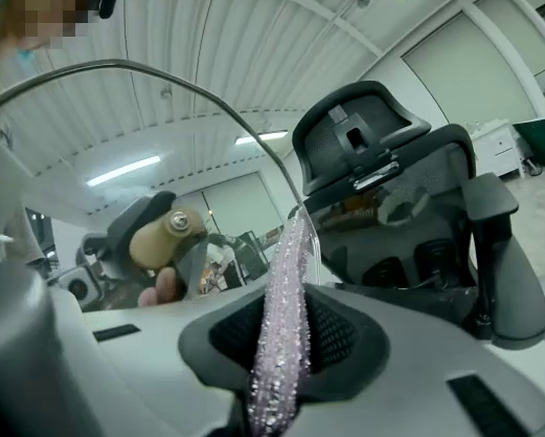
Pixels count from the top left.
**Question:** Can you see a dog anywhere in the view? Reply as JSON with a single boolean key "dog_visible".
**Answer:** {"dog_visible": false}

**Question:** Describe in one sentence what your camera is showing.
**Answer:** A pink, glittery strip of material rises up the middle of the view in front of a clear panel with a curved rim, with a black mesh-backed office chair to the right and a white ribbed ceiling with lights above.

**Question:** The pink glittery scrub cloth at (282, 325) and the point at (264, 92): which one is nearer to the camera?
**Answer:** pink glittery scrub cloth at (282, 325)

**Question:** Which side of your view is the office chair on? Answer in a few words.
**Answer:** The right side

